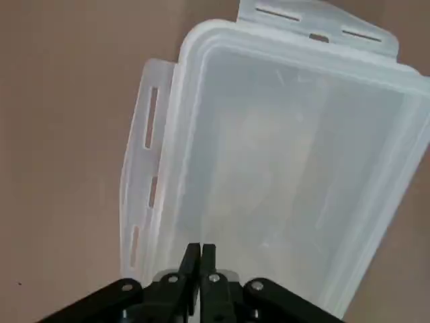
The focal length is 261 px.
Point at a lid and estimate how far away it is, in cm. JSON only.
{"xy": [282, 147], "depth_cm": 27.9}
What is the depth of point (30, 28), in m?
0.233
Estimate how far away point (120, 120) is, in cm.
26.4
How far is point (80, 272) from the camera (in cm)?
32.7
